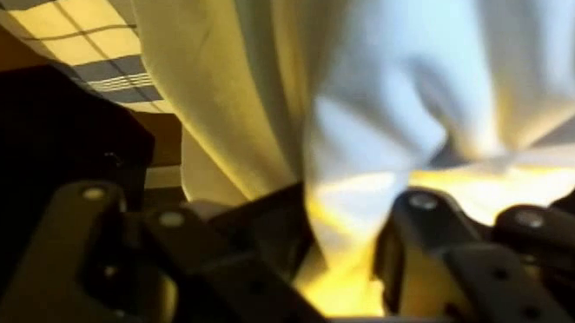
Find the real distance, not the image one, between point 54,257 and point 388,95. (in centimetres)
Roughly 6.9 centimetres.

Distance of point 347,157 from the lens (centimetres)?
Roughly 12.9 centimetres.

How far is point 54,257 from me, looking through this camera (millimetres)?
Roughly 105 millimetres.

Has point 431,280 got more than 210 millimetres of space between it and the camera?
No.

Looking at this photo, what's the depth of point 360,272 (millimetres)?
Roughly 100 millimetres.

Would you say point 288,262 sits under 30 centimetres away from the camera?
Yes.

